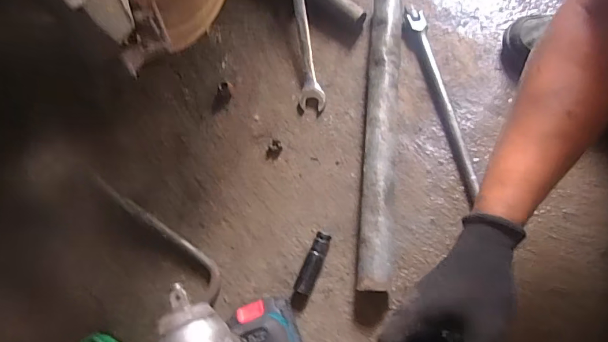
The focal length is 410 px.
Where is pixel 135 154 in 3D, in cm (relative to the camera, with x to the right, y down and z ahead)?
(-22.9, -2.2, 61.6)

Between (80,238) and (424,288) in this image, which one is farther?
(80,238)

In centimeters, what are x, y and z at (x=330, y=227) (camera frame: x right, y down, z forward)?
(3.6, 7.3, 52.9)

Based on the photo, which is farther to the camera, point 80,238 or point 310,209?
point 80,238

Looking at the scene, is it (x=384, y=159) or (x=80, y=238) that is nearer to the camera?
(x=384, y=159)

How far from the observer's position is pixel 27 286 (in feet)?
1.905

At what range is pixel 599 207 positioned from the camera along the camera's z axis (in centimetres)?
48.6

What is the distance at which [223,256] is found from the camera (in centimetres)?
54.5

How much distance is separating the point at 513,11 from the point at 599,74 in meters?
0.337

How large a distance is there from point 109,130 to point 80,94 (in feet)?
0.186

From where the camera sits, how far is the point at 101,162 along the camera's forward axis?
0.623m

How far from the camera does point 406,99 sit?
556 mm

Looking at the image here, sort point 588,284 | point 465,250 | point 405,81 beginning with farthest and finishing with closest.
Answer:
point 405,81 → point 588,284 → point 465,250

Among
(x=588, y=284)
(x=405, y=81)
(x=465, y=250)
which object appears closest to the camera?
(x=465, y=250)

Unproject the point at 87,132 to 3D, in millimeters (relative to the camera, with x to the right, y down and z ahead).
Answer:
(-289, -51, 615)

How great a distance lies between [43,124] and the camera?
59.5 centimetres

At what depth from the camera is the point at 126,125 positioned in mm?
623

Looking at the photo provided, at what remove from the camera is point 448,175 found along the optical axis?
53.0cm

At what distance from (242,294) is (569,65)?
43.1 cm

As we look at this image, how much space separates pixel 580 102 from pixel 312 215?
33.4 cm

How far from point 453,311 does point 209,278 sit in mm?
327

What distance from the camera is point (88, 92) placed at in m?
0.603

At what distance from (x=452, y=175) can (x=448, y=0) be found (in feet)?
0.914
